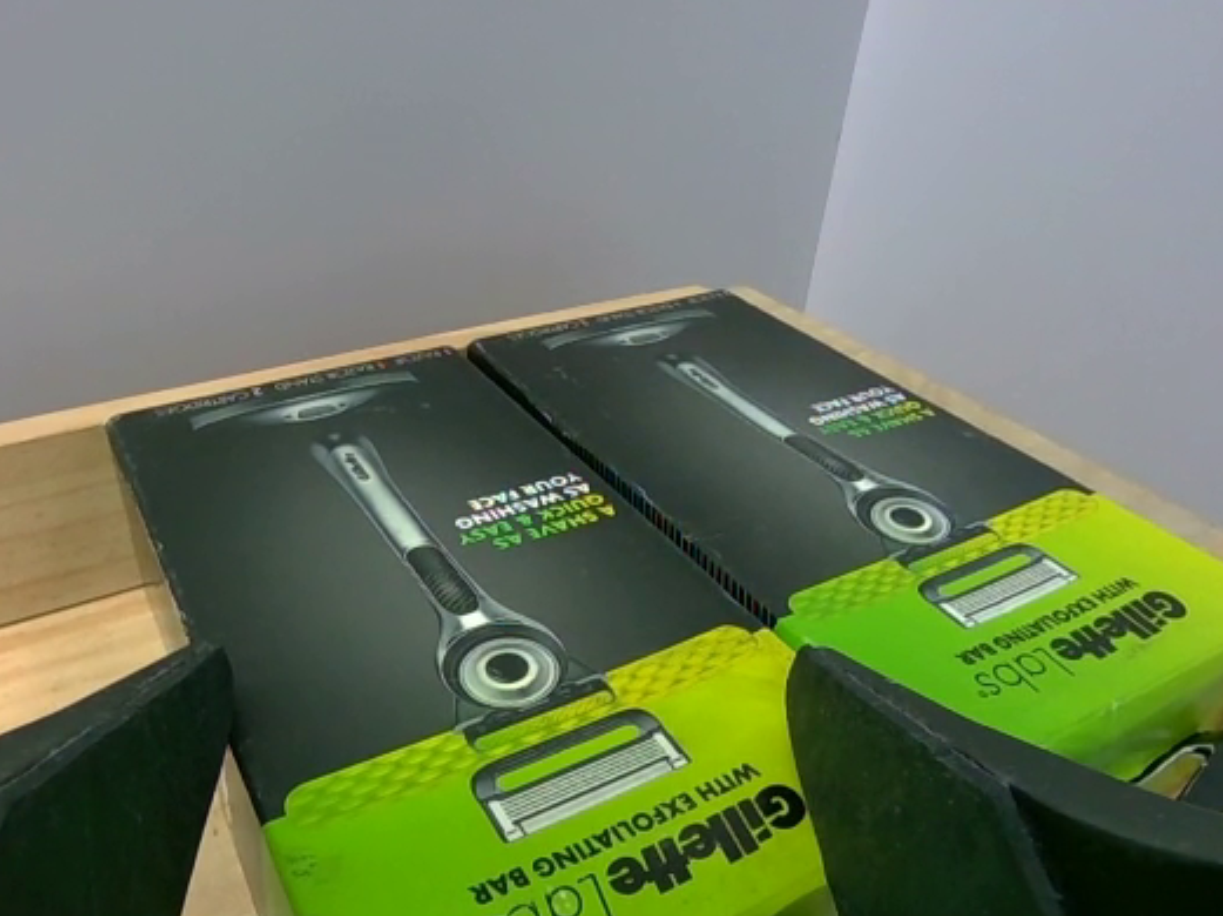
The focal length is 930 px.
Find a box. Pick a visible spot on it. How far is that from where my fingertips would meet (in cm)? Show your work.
Where the fingertips would meet: at (491, 651), depth ≈ 14.9 cm
Box: at (876, 527), depth ≈ 20.1 cm
Ahead = object depth - fingertip depth = 20.1 - 14.9 = 5.2 cm
Right of the fingertips ≈ 8.3 cm
Down from the fingertips ≈ -2.0 cm
Distance = √(ahead² + right² + down²) = √(5.2² + 8.3² + (-2.0)²) = 10.0 cm
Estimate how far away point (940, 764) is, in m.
0.094
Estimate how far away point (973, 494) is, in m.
0.211
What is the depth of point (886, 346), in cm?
39.9
